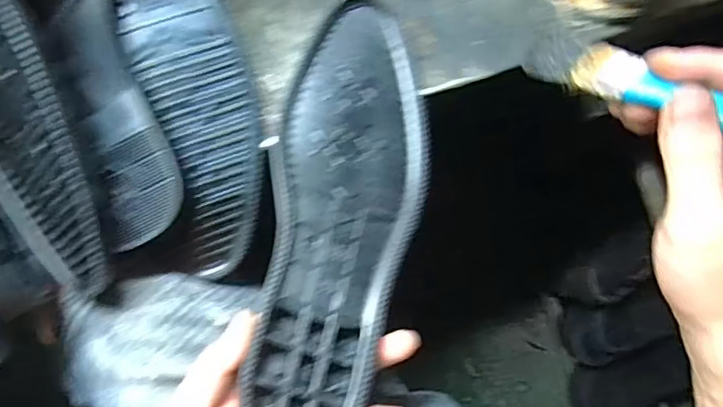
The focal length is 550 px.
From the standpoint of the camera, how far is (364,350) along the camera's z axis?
0.313 metres

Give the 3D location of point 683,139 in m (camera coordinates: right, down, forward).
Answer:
(0.147, -0.029, 0.264)

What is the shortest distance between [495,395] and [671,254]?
893mm

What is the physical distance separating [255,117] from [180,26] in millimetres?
68

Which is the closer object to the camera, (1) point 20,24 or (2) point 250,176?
(1) point 20,24

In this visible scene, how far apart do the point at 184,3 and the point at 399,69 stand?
0.138 metres

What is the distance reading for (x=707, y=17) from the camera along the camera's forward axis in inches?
19.99

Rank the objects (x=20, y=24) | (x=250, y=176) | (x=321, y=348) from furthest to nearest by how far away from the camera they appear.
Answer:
(x=250, y=176)
(x=321, y=348)
(x=20, y=24)

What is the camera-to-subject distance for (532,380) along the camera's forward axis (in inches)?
42.24

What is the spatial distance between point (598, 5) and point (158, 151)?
30.1 cm

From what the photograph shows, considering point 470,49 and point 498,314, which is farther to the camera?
point 498,314

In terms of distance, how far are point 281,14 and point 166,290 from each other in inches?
7.62

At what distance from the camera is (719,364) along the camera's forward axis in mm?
297

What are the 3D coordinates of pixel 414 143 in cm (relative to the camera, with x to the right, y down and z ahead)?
(3.3, -3.8, 36.0)

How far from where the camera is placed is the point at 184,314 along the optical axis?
0.340 meters

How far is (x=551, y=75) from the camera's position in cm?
31.9

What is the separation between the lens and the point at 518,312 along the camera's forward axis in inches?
42.16

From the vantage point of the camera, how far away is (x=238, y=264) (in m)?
0.354

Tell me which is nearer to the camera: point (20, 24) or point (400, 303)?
point (20, 24)

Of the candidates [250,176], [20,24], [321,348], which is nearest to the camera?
[20,24]

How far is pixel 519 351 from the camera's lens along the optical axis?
3.530 feet

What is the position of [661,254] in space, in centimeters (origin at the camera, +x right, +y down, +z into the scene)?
(15.1, 2.6, 28.6)

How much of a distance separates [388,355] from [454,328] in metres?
0.817
